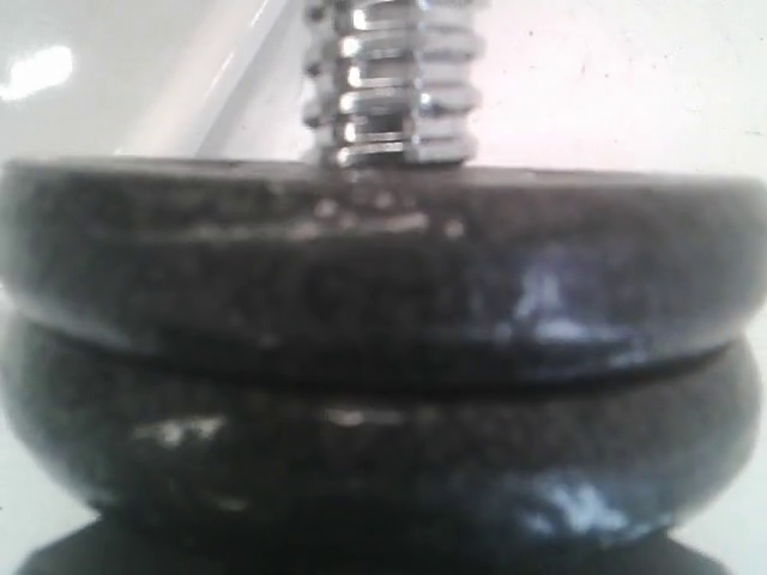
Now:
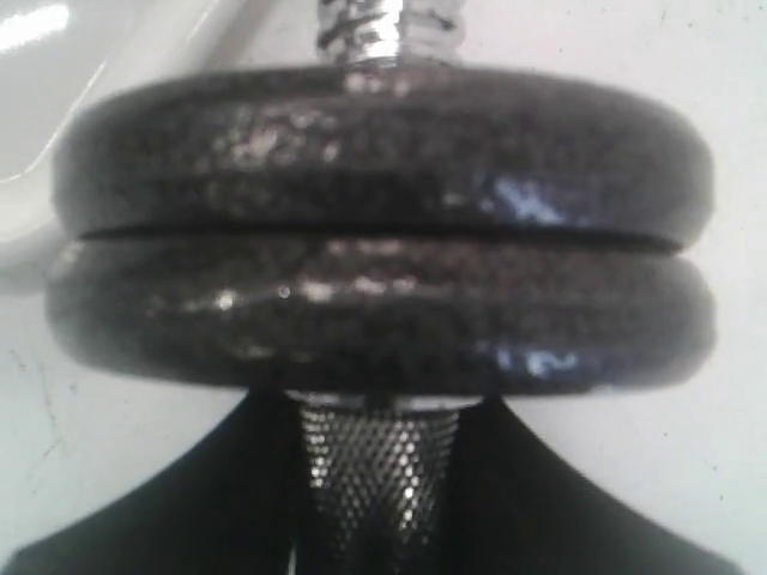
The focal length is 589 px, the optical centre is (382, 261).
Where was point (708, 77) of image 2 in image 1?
[621, 132]
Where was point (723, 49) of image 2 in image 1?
[632, 109]
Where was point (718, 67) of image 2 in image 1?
[628, 124]
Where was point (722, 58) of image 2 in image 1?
[631, 116]
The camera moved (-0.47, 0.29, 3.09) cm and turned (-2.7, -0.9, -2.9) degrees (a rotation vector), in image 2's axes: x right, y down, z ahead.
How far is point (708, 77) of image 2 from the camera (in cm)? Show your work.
In image 1: (621, 132)
Lens distortion: small
With the camera's turn undone = (621, 132) rotated by (2.7, 0.9, 2.9) degrees = (642, 114)
Shift in x = 642 - 708 = -66 px
Pixels from centre = 642 - 382 = 260 px
Depth = (focal length * move right - pixels from centre * move ahead) / shift = (589 * (-0.47) - 260 * 3.09) / (-66) = (-276.83 - 803.4) / (-66) = -1080.23 / (-66) = 16.4 cm
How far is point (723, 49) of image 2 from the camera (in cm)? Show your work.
In image 1: (632, 109)
Lens distortion: small
With the camera's turn undone = (632, 109) rotated by (2.7, 0.9, 2.9) degrees = (655, 91)
Shift in x = 655 - 723 = -68 px
Pixels from centre = 655 - 382 = 273 px
Depth = (focal length * move right - pixels from centre * move ahead) / shift = (589 * (-0.47) - 273 * 3.09) / (-68) = (-276.83 - 843.57) / (-68) = -1120.4 / (-68) = 16.5 cm
